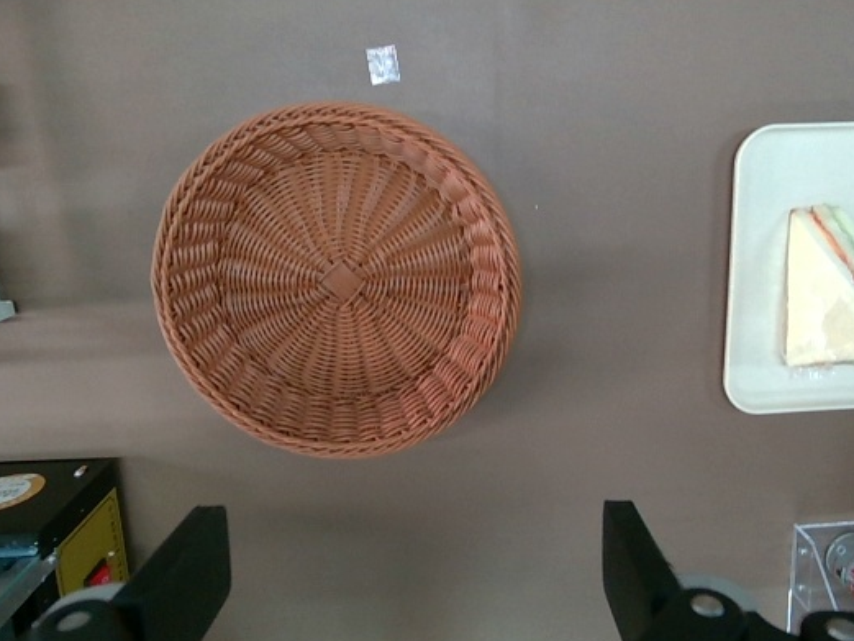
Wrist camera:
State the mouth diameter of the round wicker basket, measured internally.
27 centimeters

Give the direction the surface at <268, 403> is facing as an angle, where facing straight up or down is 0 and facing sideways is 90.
60°

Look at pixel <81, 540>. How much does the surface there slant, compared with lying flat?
88°

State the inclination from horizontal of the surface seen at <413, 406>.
58°

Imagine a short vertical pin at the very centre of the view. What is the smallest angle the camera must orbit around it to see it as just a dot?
15°

